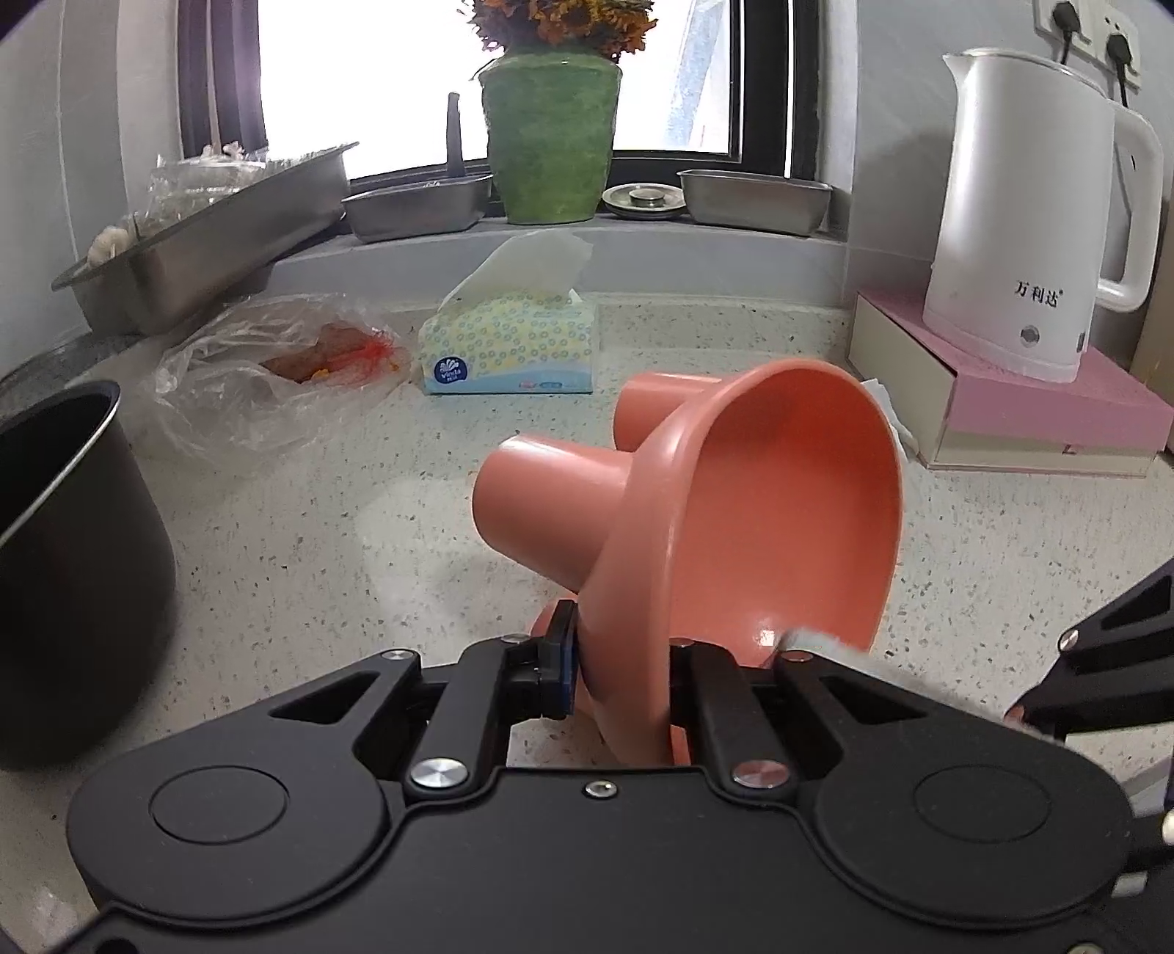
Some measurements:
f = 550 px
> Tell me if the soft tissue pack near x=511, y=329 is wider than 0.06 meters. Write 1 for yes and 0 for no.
1
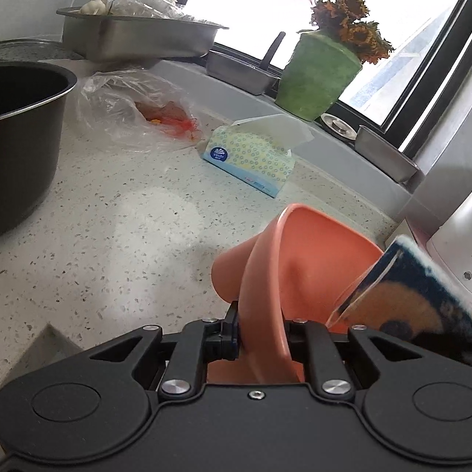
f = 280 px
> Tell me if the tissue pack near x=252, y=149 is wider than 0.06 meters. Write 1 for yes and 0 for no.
1
